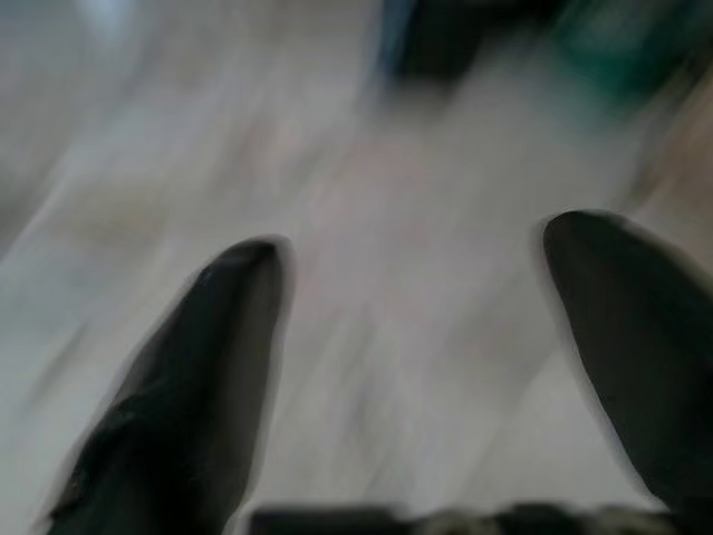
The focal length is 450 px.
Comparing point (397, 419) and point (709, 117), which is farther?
point (709, 117)

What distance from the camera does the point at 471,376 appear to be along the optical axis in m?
0.809

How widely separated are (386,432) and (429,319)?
0.221 m

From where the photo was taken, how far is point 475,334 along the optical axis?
846 mm

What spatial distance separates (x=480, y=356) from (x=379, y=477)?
27.5 cm

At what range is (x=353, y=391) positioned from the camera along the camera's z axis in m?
0.789

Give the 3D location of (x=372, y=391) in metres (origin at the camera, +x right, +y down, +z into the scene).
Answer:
(0.027, 0.216, 0.791)

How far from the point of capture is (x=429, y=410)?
779mm

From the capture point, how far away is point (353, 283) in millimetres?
895

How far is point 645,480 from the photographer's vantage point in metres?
0.075

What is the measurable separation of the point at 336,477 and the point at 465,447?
22.0 centimetres

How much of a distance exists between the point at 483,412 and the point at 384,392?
0.572 feet

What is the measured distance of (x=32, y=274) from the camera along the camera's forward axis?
2.911ft

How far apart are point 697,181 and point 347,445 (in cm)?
91.5

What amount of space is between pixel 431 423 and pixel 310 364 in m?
0.232

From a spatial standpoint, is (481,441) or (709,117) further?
(709,117)

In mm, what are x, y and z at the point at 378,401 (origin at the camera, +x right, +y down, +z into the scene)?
(38, 232, 784)

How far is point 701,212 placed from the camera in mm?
966

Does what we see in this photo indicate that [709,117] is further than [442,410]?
Yes

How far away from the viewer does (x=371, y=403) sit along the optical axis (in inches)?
30.75

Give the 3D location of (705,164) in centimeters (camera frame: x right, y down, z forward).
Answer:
(73.0, -21.5, 93.9)
